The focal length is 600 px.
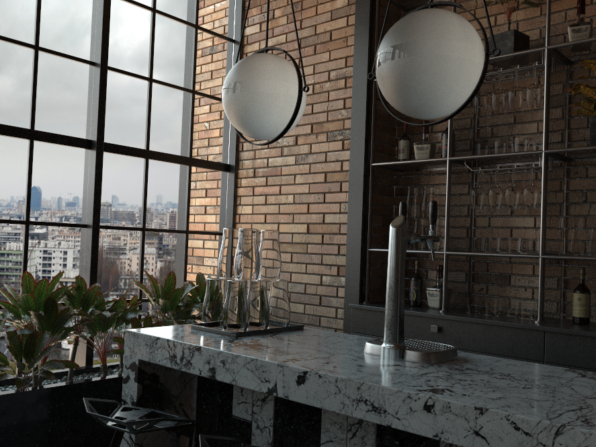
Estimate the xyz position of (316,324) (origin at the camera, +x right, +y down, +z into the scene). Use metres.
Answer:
(0.13, 0.71, 4.18)

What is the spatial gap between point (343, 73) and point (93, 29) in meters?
1.70

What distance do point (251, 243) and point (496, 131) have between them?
2.15m

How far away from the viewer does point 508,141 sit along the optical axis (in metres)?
3.77

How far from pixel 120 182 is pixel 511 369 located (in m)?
3.02

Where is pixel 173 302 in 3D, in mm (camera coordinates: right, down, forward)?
(-799, 509, 3810)

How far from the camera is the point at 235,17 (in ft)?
16.0

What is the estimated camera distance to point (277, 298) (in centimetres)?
250

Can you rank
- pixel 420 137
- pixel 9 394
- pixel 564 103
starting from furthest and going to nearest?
pixel 420 137, pixel 564 103, pixel 9 394

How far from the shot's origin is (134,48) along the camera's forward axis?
4171mm

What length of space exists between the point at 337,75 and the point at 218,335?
8.13ft

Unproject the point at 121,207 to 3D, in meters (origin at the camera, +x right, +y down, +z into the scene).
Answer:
(-1.22, -0.11, 4.10)

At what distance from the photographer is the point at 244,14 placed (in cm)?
486

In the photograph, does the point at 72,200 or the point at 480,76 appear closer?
the point at 480,76

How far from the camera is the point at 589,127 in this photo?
348 centimetres

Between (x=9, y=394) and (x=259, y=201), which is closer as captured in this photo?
(x=9, y=394)

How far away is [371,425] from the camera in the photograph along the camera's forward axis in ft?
5.92

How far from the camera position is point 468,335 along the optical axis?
3.36 metres

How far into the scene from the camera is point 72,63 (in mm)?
3825

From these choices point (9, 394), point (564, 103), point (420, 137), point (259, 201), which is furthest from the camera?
point (259, 201)

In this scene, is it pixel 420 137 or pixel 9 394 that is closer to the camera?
pixel 9 394

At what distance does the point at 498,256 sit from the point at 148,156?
2452mm

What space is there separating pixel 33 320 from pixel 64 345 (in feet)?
1.96
